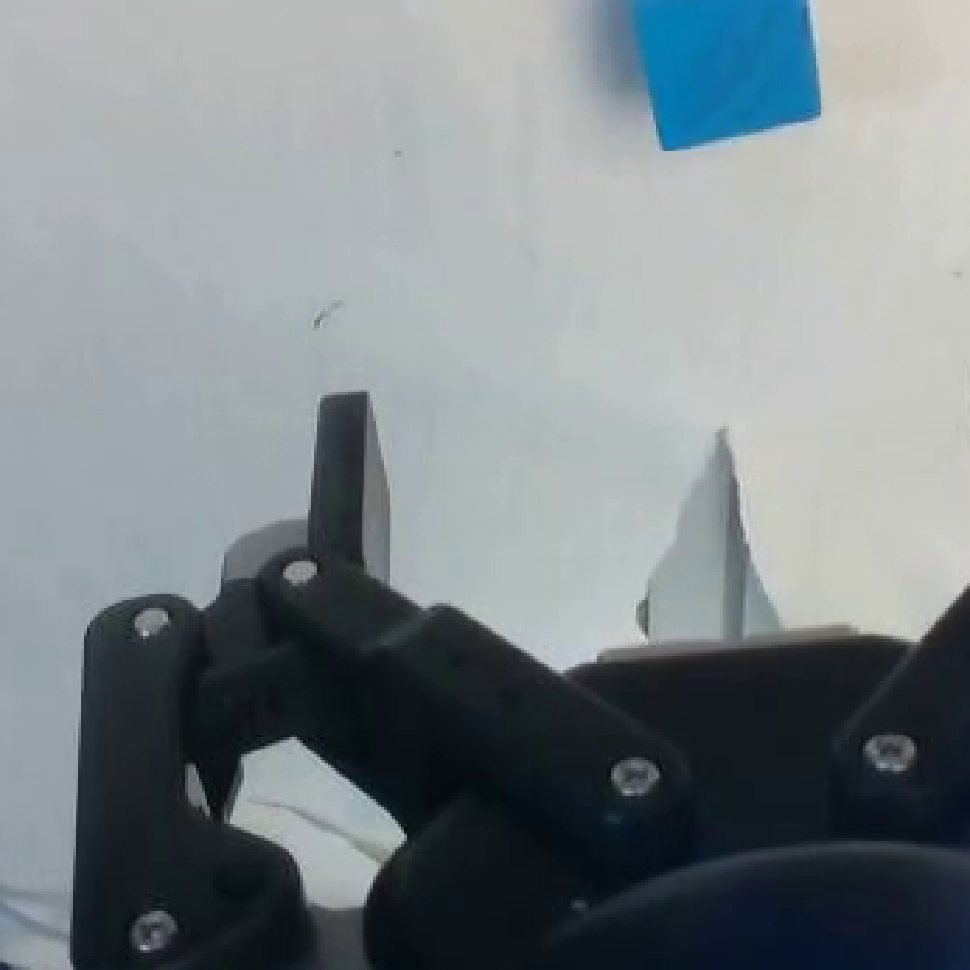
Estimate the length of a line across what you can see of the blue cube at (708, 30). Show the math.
Actual size ~ 4.8 cm
Edge pixels: (638, 40), (808, 18)
Size in the image = sqrt((808 - 638)**2 + (40 - 18)**2) = 171 px
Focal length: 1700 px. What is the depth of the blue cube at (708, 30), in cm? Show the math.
Distance from the camera = focal length * actual size / size in the image = 1700 * 4.8 / 171 = 47.7 cm
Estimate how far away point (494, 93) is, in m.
0.559
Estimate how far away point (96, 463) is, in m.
0.680
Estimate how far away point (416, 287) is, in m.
0.613
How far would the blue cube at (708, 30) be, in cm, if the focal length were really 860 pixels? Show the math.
Distance from the camera = focal length * actual size / size in the image = 860 * 4.8 / 171 = 24.1 cm
